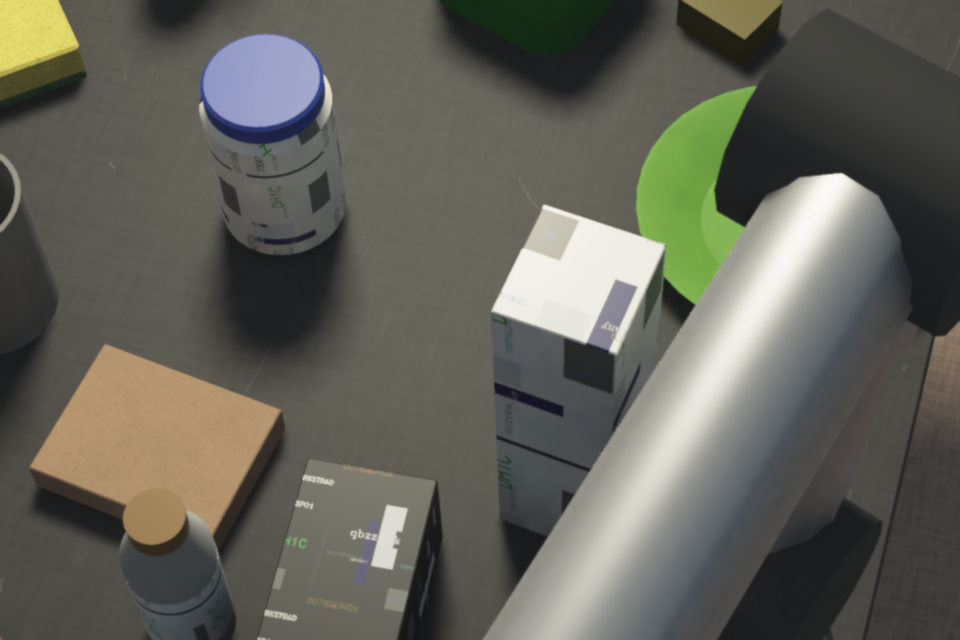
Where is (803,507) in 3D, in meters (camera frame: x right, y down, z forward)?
(0.137, 0.079, 0.885)

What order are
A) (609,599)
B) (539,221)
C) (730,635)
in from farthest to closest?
(539,221), (730,635), (609,599)

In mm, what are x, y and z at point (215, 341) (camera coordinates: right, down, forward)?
(-152, 12, 1197)

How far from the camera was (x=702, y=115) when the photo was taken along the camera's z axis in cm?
124.9

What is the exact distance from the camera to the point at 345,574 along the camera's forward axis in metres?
1.043

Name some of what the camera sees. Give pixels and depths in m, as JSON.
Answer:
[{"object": "box", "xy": [157, 441], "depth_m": 1.139}]

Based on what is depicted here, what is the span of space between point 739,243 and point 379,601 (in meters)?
0.338

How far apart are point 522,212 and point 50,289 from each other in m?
0.278

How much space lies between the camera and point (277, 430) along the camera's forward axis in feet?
3.782

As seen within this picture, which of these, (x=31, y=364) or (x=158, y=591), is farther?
(x=31, y=364)

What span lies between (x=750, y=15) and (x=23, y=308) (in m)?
0.471

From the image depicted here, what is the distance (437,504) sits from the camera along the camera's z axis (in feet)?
3.558

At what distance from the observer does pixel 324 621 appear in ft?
3.379

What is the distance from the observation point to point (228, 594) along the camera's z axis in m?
1.078

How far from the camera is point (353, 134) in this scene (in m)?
1.272

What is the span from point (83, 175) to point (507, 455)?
1.169 feet

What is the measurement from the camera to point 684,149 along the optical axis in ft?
4.072

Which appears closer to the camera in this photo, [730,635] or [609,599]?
[609,599]
